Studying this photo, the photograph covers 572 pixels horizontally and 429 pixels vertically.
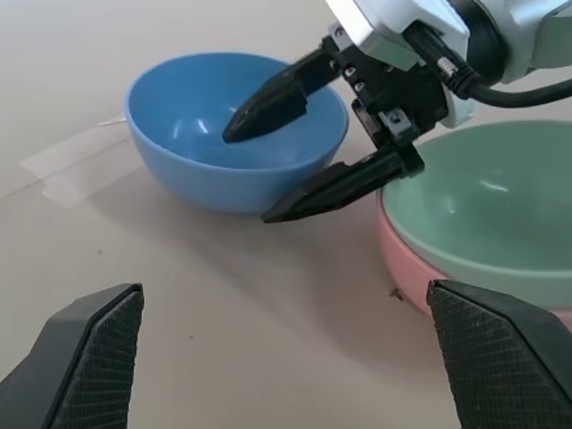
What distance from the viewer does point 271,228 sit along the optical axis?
31.0cm

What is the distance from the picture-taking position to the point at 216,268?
28.1cm

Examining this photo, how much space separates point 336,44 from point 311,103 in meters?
0.069

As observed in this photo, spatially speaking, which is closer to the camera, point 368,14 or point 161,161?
point 368,14

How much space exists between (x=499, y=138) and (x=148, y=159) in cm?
19.9

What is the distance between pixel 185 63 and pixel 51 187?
118 mm

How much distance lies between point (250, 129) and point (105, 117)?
0.132m

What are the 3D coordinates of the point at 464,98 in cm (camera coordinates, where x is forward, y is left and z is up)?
(20.2, -6.7, 4.3)

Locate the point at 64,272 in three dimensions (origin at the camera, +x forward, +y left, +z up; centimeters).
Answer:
(26.6, 12.0, -3.1)

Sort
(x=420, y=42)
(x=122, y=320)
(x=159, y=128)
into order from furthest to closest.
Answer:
(x=159, y=128) > (x=420, y=42) > (x=122, y=320)

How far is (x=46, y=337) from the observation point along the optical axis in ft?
0.235

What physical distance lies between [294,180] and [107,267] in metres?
0.112

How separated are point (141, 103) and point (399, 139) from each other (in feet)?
0.508

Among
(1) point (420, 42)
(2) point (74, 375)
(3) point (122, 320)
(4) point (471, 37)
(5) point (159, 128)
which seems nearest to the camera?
(2) point (74, 375)

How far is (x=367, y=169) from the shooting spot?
10.24 inches

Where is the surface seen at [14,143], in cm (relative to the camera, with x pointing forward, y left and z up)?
(34.1, 18.7, 4.9)

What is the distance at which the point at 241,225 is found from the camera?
0.309 metres

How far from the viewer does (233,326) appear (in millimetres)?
254

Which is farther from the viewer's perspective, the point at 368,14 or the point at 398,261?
the point at 398,261

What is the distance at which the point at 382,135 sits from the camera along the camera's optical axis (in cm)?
26.2

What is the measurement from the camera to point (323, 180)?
0.269 metres

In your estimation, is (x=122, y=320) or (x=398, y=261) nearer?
(x=122, y=320)

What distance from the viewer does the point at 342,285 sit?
11.16 inches
